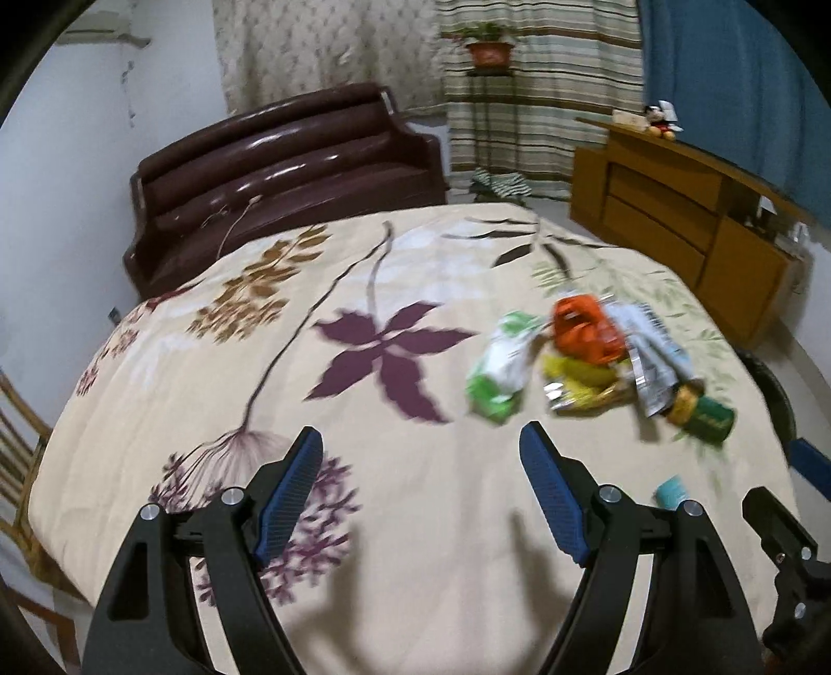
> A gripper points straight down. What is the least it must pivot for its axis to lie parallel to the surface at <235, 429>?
90°
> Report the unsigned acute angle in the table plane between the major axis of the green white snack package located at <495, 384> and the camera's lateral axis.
58°
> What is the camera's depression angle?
42°
